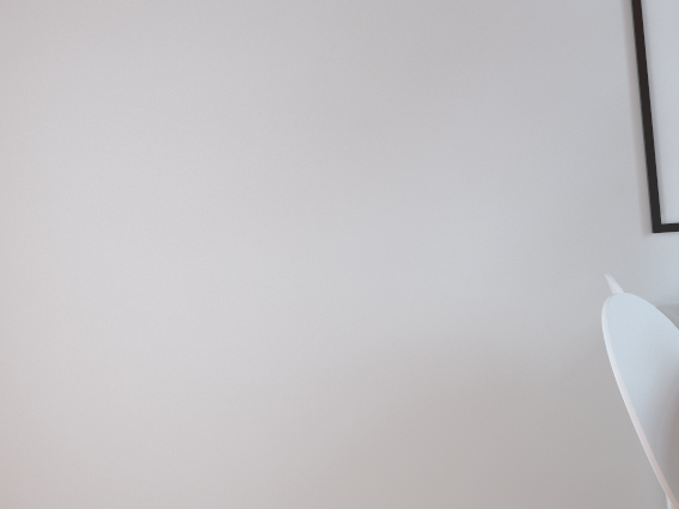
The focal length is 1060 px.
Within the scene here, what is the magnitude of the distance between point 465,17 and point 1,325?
145 centimetres

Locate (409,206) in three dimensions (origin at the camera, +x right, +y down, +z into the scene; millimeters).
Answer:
(174, -122, 2666)

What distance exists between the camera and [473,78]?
8.65 ft

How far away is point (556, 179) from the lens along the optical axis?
263 centimetres

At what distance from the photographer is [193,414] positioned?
274cm

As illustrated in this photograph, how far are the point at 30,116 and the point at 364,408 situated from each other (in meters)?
1.16

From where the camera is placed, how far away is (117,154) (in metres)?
2.73

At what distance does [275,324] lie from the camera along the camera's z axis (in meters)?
2.71

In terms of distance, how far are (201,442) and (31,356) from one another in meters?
0.51

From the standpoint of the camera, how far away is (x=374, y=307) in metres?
2.68

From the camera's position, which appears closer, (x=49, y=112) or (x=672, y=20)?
(x=672, y=20)

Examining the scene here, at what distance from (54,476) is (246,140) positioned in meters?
1.02

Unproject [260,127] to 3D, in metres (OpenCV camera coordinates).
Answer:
(-0.20, -0.33, 2.69)

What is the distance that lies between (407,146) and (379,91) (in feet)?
0.51

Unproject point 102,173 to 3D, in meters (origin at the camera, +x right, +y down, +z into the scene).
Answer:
(-0.62, -0.21, 2.74)

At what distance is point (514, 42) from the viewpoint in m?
2.62

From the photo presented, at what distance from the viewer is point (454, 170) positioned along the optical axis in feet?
8.70

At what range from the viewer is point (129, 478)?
2.77m

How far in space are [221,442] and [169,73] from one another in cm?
96
